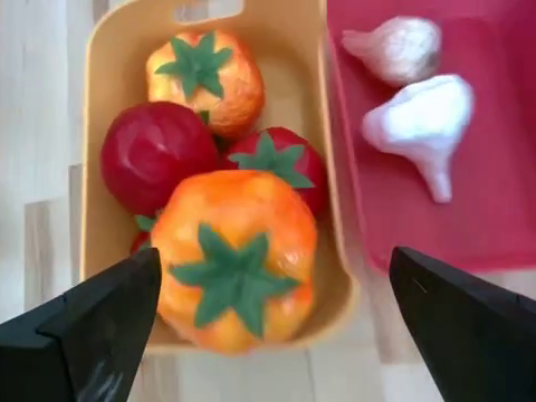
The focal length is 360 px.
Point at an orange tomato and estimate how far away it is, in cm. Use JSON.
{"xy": [233, 233], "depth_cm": 13.4}
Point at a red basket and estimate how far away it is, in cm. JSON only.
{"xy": [517, 219], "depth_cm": 22.0}
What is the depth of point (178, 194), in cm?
14.9
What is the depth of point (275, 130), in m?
0.210
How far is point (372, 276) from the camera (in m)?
0.233
